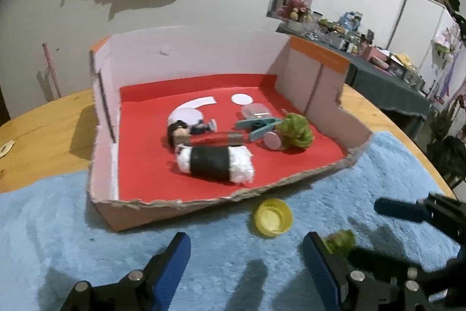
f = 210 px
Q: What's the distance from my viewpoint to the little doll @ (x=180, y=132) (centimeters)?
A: 19.4cm
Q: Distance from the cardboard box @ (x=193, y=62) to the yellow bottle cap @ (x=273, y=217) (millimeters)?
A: 240mm
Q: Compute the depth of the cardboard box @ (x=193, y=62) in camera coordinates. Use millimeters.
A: 250mm
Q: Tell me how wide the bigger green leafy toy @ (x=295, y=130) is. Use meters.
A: 0.035m
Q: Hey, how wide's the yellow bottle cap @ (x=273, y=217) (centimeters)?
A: 3.4cm
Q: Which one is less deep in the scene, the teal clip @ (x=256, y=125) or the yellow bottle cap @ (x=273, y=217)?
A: The yellow bottle cap
